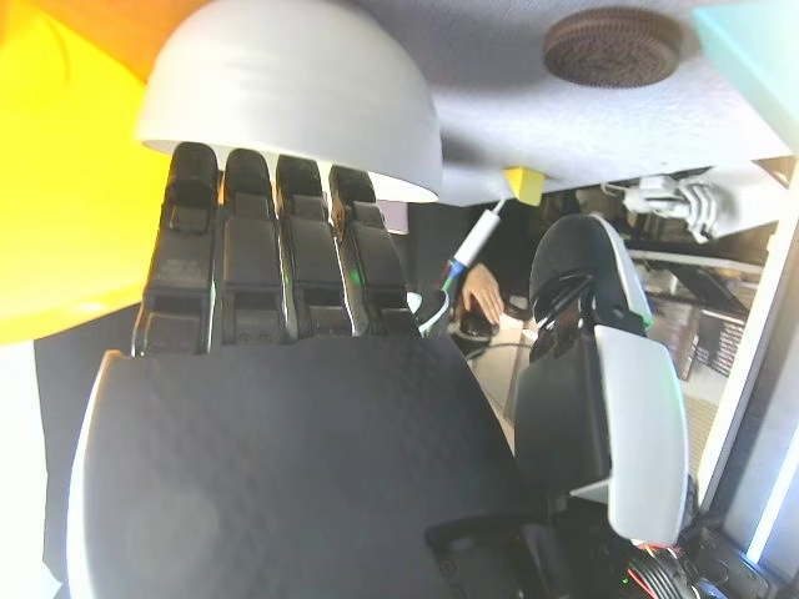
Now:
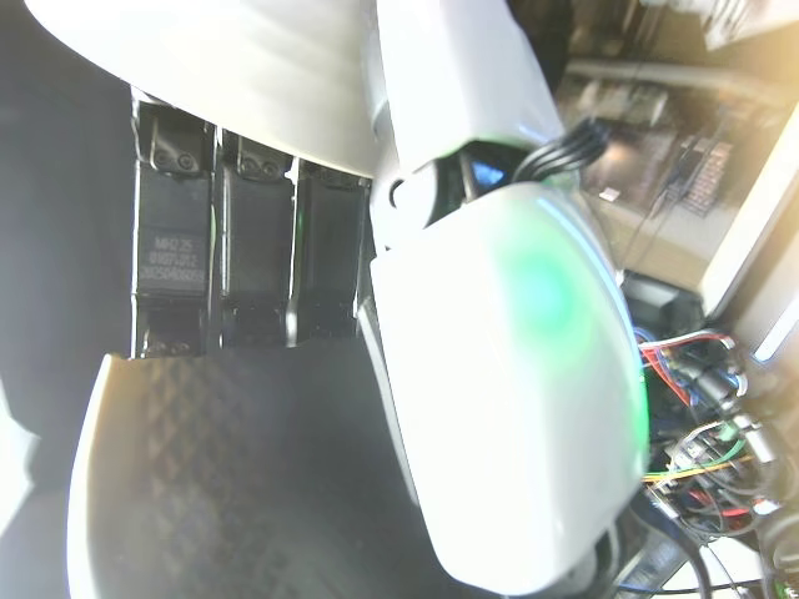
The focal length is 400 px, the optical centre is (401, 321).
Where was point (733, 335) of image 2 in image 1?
[721, 532]
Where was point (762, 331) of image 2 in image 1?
[750, 527]
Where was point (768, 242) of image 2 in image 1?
[737, 439]
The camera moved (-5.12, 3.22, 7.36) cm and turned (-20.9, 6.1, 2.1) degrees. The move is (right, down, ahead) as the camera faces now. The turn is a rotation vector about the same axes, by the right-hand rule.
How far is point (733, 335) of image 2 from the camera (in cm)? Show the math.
Same point in image 1: (721, 532)
Lens distortion: too large to triangulate
Depth ≈ 39.1 cm
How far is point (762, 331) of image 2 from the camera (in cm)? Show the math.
Same point in image 1: (750, 527)
Lens distortion: too large to triangulate
Depth ≈ 36.3 cm
